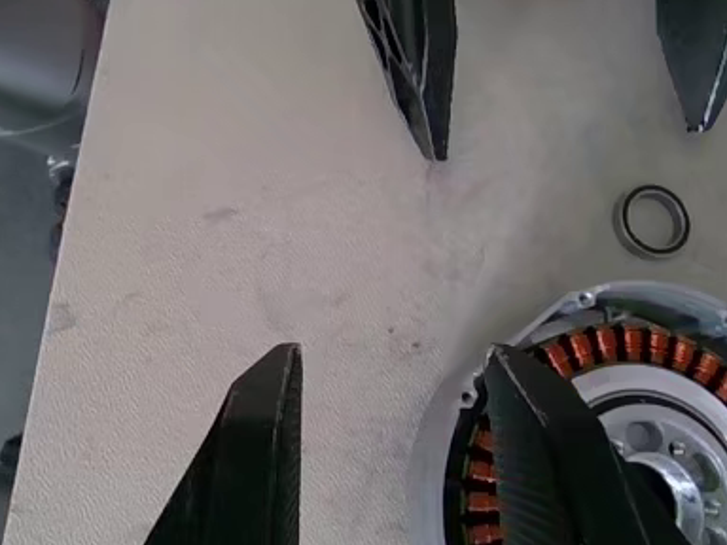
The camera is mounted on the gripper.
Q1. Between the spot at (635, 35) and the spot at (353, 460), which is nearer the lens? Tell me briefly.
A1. That would be the spot at (353, 460).

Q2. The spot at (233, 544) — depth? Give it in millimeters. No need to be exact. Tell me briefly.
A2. Around 65 millimetres.

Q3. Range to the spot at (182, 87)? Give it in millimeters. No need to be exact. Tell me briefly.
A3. The camera is 179 millimetres from the spot at (182, 87).

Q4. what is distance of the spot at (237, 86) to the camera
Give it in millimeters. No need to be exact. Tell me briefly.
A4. About 182 millimetres.

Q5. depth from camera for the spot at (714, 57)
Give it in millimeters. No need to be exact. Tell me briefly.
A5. Roughly 180 millimetres from the viewpoint.

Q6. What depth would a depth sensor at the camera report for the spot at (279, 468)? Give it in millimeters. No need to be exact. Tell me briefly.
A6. 74 millimetres from the camera.

